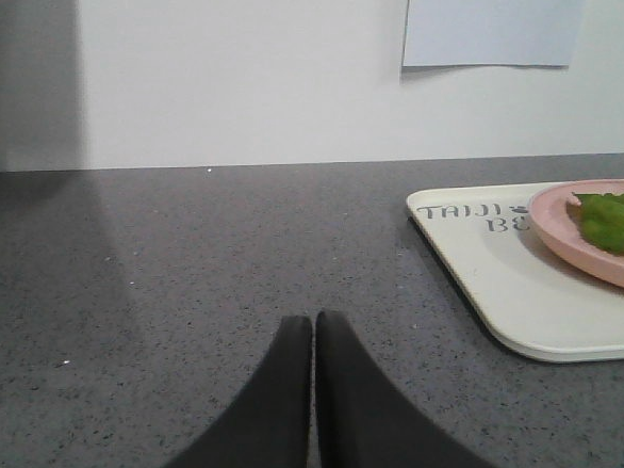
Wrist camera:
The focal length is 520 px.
(1) Find out if the surface at (47,199) is farther than 10 in from the camera
Solution: Yes
(2) Looking at this photo, what's the depth of the surface at (404,262)? [inches]
Solution: 16.1 in
(3) Who's farther from the camera here, the surface at (49,415) or the surface at (33,305)?
Solution: The surface at (33,305)
